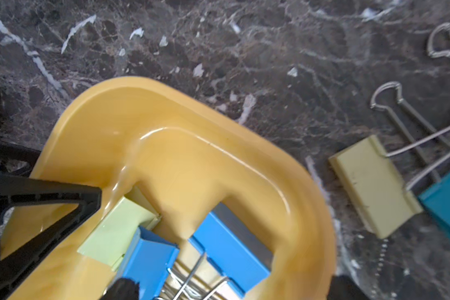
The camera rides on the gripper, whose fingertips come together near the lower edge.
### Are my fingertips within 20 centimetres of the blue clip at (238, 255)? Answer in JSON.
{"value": true}

